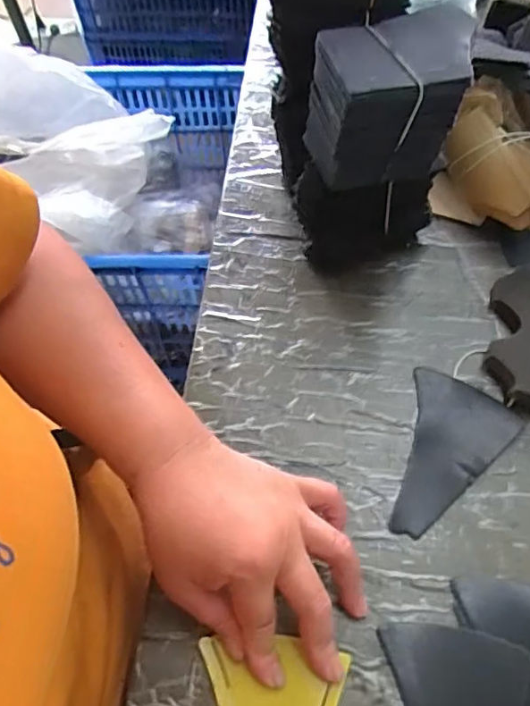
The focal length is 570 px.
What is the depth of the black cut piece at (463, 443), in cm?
41.1
